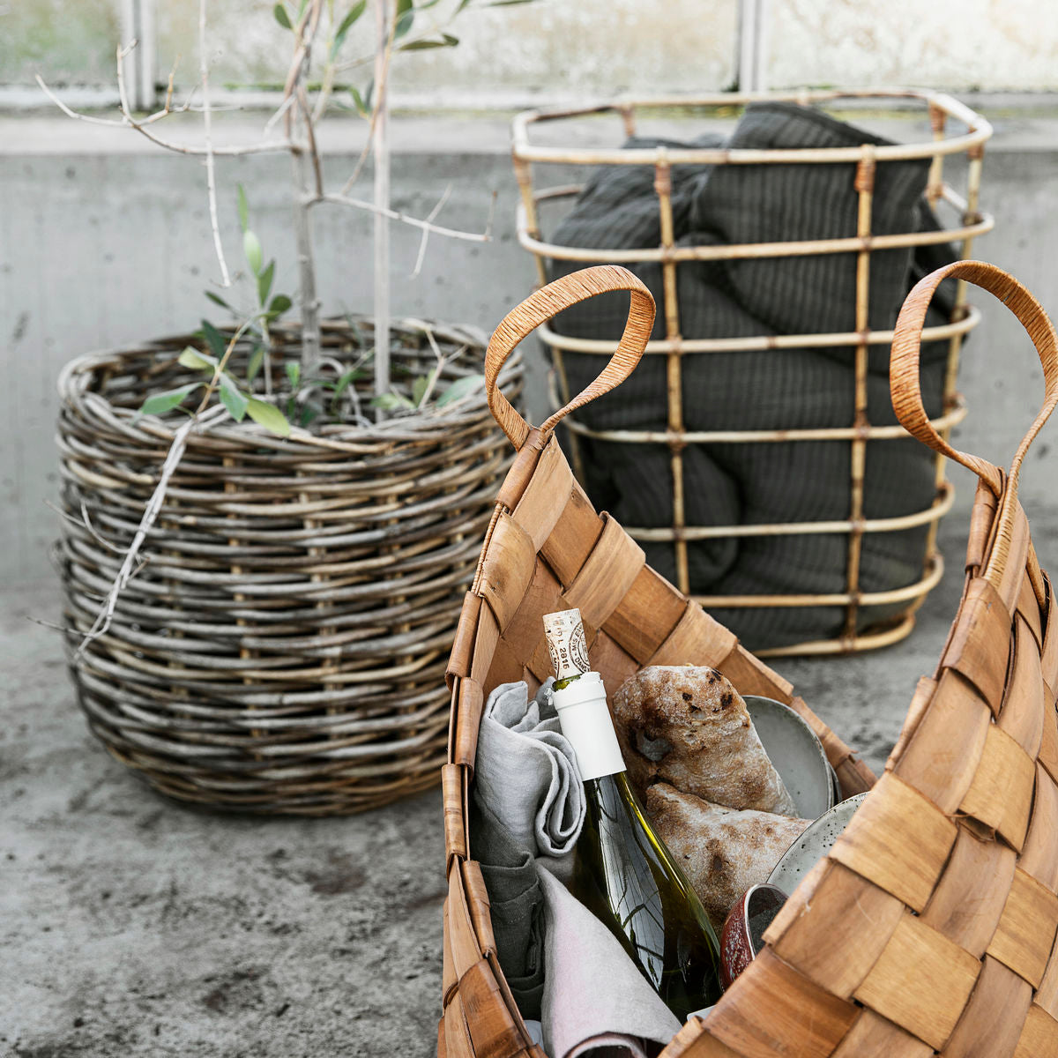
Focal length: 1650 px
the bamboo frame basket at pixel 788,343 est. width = 0.44 m.
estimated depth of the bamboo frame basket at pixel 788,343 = 1.51 m.
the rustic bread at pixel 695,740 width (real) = 0.08 m.
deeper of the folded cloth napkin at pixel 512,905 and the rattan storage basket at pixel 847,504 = The rattan storage basket.
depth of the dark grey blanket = 1.54 m.
